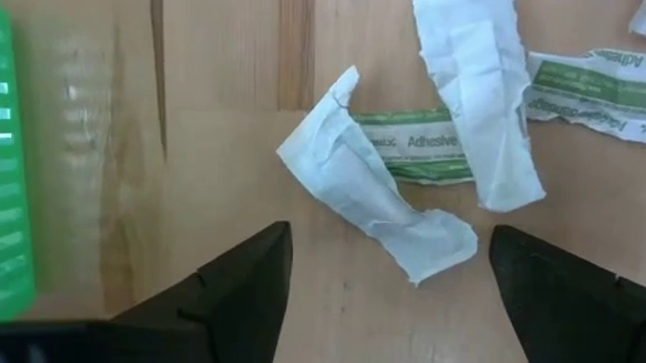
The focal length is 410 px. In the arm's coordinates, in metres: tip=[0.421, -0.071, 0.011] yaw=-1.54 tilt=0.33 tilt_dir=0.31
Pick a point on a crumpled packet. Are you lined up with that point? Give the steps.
Crumpled packet: at (394, 168)
Spot straight below the gripper: (397, 241)
Error right in the image ≈ 0.000 m
Error up in the image ≈ 0.020 m
Image right, in the arm's axes = (cos(yaw), sin(yaw)) = (cos(-1.54), sin(-1.54)) = (0.031, -1.000)
Image up, in the arm's axes = (-sin(yaw), cos(yaw)) = (1.000, 0.031)
Move = error right * image right + error up * image up = 0.000 * (0.031, -1.000) + 0.020 * (1.000, 0.031) = (0.020, 0.001) m
Goal = tip + move = (0.421, -0.071) + (0.020, 0.001) = (0.441, -0.070) m
Length of the move = sqrt(0.020^2 + 0.001^2) = 0.02002 m
Lined up (within 0.02 m)? 0.02002 >= 0.02, so no
